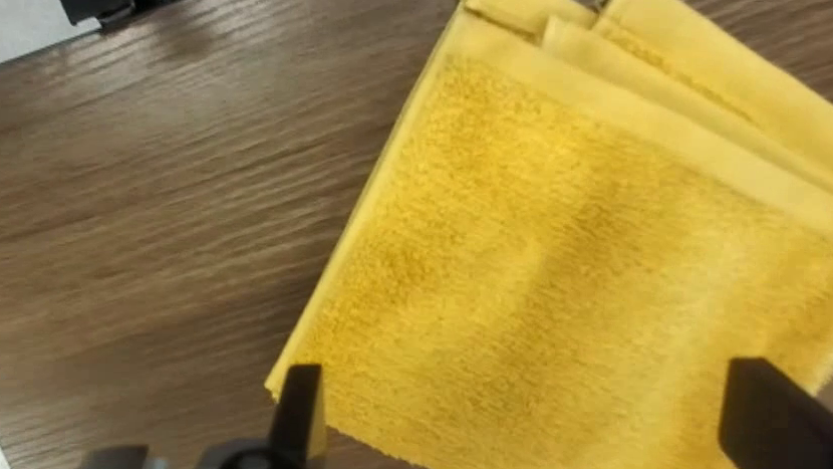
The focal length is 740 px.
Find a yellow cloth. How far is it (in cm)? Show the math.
Location: (605, 240)
Edge pixels: (378, 163), (820, 384)
Size in pixels = sqrt((820 - 378)^2 + (384 - 163)^2) = 494 px
True size: about 19.3 cm
Depth = focal length * true size / size in pixels = 740 * 19.3 / 494 = 28.9 cm
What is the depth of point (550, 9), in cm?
25.6
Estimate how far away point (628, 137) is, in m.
0.262
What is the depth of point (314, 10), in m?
0.264
